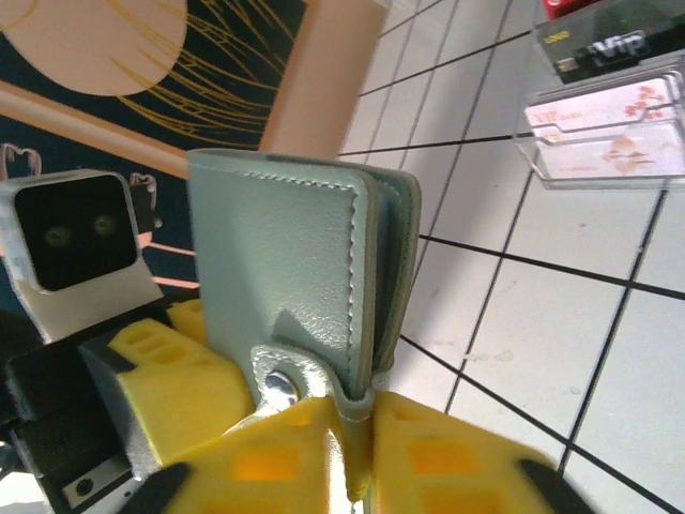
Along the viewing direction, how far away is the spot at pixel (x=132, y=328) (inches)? 6.2
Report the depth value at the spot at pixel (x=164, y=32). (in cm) 64.0
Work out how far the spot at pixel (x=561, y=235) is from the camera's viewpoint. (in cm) 29.1
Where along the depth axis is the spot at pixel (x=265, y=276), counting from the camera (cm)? 10.2
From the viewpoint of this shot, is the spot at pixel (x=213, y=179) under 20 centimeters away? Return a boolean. True
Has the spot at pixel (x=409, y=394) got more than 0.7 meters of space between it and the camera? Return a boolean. False
